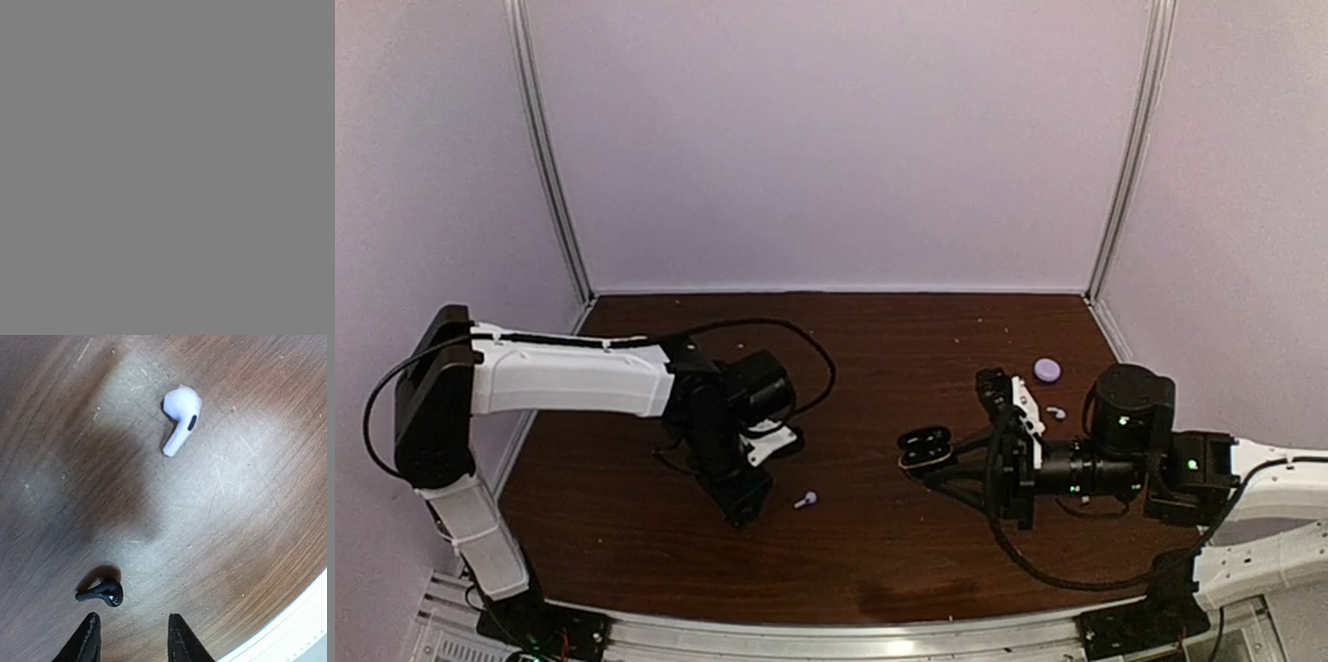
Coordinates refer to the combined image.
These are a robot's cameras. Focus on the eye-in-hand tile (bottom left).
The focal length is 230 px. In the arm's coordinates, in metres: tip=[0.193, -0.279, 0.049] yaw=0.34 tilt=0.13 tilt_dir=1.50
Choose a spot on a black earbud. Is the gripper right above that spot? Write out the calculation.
Black earbud: pixel (102, 594)
Going straight down, the gripper lands at: (130, 572)
Offset right in the image ≈ -0.016 m
Offset up in the image ≈ -0.010 m
Image right, in the arm's axes = (cos(yaw), sin(yaw)) = (cos(0.34), sin(0.34)) = (0.943, 0.333)
Image up, in the arm's axes = (-sin(yaw), cos(yaw)) = (-0.333, 0.943)
Move = offset right × image right + offset up × image up = -0.016 × (0.943, 0.333) + (-0.010) × (-0.333, 0.943) = (-0.012, -0.015) m
New position = tip + move = (0.193, -0.279) + (-0.012, -0.015) = (0.181, -0.294) m
Length of the move = √((-0.012)² + (-0.015)²) = 0.019 m
Lined up (within 0.02 m)? 0.019 < 0.02, so yes
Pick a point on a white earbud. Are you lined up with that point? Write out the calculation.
White earbud: pixel (182, 420)
Going straight down, the gripper lands at: (130, 572)
Offset right in the image ≈ 0.023 m
Offset up in the image ≈ 0.086 m
Image right, in the arm's axes = (cos(yaw), sin(yaw)) = (cos(0.34), sin(0.34)) = (0.943, 0.333)
Image up, in the arm's axes = (-sin(yaw), cos(yaw)) = (-0.333, 0.943)
Move = offset right × image right + offset up × image up = 0.023 × (0.943, 0.333) + 0.086 × (-0.333, 0.943) = (-0.007, 0.089) m
New position = tip + move = (0.193, -0.279) + (-0.007, 0.089) = (0.186, -0.190) m
Length of the move = √((-0.007)² + 0.089²) = 0.089 m
Lined up (within 0.02 m)? 0.089 ≥ 0.02, so no
